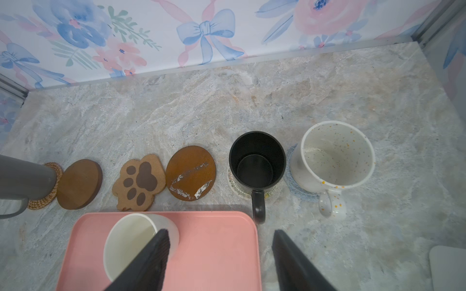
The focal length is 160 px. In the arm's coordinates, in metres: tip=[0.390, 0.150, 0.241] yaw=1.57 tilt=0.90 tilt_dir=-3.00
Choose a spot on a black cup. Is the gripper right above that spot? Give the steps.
Black cup: pixel (257, 161)
Going straight down, the gripper lands at: (244, 228)
Offset right in the picture ~ 0.032 m
Offset up in the picture ~ 0.116 m
Picture right, in the arm's axes = (cos(yaw), sin(yaw)) = (cos(1.57), sin(1.57)) = (0.001, 1.000)
Picture up, in the arm's axes = (-sin(yaw), cos(yaw)) = (-1.000, 0.001)
Move = offset right * picture right + offset up * picture up = 0.032 * (0.001, 1.000) + 0.116 * (-1.000, 0.001) = (-0.116, 0.032) m
Target = tip + move = (0.390, 0.150) + (-0.116, 0.032) = (0.274, 0.182) m
Length of the move = sqrt((-0.116)**2 + 0.032**2) = 0.120 m
Lined up (within 0.02 m)? 0.120 >= 0.02, so no
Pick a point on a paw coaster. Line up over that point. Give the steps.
Paw coaster: pixel (138, 183)
Going straight down, the gripper lands at: (244, 228)
Offset right in the picture ~ -0.233 m
Offset up in the picture ~ 0.082 m
Picture right, in the arm's axes = (cos(yaw), sin(yaw)) = (cos(1.57), sin(1.57)) = (0.001, 1.000)
Picture up, in the arm's axes = (-sin(yaw), cos(yaw)) = (-1.000, 0.001)
Move = offset right * picture right + offset up * picture up = -0.233 * (0.001, 1.000) + 0.082 * (-1.000, 0.001) = (-0.082, -0.233) m
Target = tip + move = (0.390, 0.150) + (-0.082, -0.233) = (0.308, -0.083) m
Length of the move = sqrt((-0.082)**2 + (-0.233)**2) = 0.247 m
Lined up already (within 0.02 m)? 0.247 >= 0.02, so no
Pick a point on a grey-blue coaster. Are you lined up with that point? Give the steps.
Grey-blue coaster: pixel (302, 193)
Going straight down, the gripper lands at: (244, 228)
Offset right in the picture ~ 0.110 m
Offset up in the picture ~ 0.058 m
Picture right, in the arm's axes = (cos(yaw), sin(yaw)) = (cos(1.57), sin(1.57)) = (0.001, 1.000)
Picture up, in the arm's axes = (-sin(yaw), cos(yaw)) = (-1.000, 0.001)
Move = offset right * picture right + offset up * picture up = 0.110 * (0.001, 1.000) + 0.058 * (-1.000, 0.001) = (-0.058, 0.110) m
Target = tip + move = (0.390, 0.150) + (-0.058, 0.110) = (0.332, 0.260) m
Length of the move = sqrt((-0.058)**2 + 0.110**2) = 0.124 m
Lined up (within 0.02 m)? 0.124 >= 0.02, so no
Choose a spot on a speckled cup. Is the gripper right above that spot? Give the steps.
Speckled cup: pixel (335, 161)
Going straight down, the gripper lands at: (244, 228)
Offset right in the picture ~ 0.171 m
Offset up in the picture ~ 0.107 m
Picture right, in the arm's axes = (cos(yaw), sin(yaw)) = (cos(1.57), sin(1.57)) = (0.001, 1.000)
Picture up, in the arm's axes = (-sin(yaw), cos(yaw)) = (-1.000, 0.001)
Move = offset right * picture right + offset up * picture up = 0.171 * (0.001, 1.000) + 0.107 * (-1.000, 0.001) = (-0.107, 0.171) m
Target = tip + move = (0.390, 0.150) + (-0.107, 0.171) = (0.283, 0.321) m
Length of the move = sqrt((-0.107)**2 + 0.171**2) = 0.202 m
Lined up (within 0.02 m)? 0.202 >= 0.02, so no
